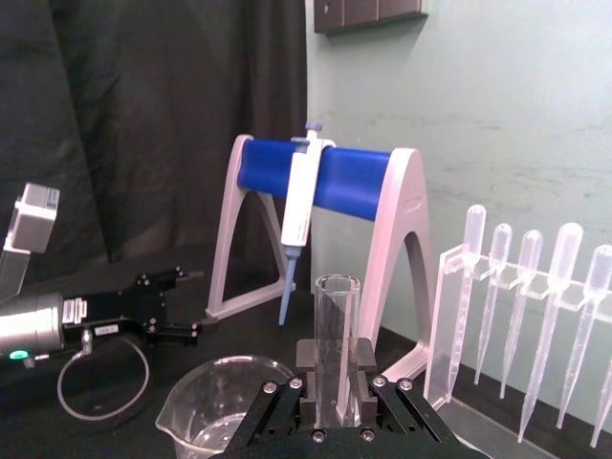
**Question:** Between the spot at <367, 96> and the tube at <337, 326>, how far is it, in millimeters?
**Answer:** 789

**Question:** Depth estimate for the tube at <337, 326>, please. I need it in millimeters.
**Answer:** 134

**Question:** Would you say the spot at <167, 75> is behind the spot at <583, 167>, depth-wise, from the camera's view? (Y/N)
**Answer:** Y

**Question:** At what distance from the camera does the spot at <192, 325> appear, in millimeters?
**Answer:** 401

